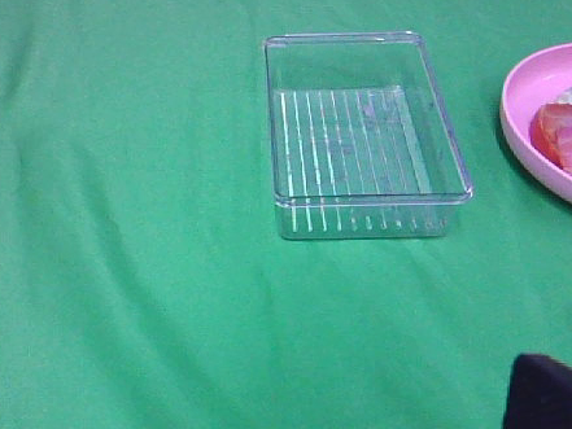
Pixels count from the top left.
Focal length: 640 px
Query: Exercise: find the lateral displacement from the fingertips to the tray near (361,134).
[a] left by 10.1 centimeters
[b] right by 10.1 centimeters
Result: b
